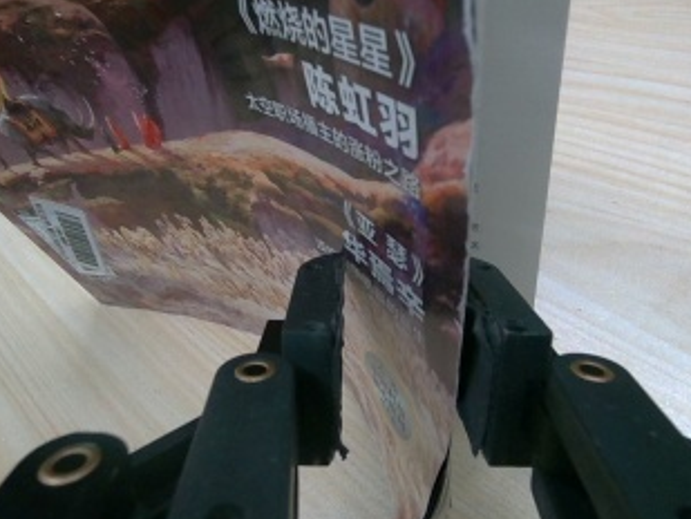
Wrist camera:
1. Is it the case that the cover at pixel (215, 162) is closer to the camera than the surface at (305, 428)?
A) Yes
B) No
B) No
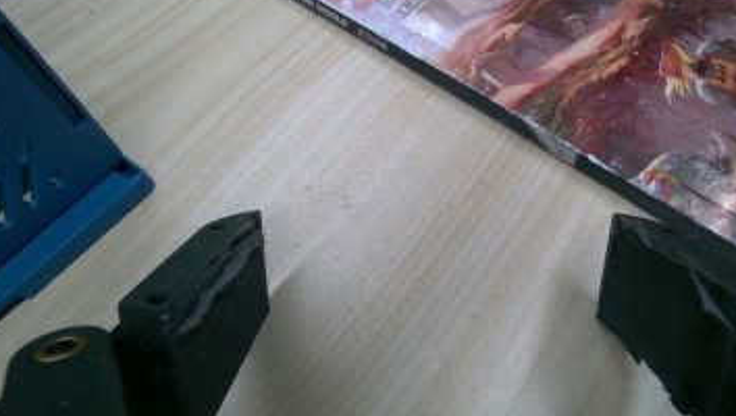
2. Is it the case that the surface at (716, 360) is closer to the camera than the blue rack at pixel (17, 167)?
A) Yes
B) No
A) Yes
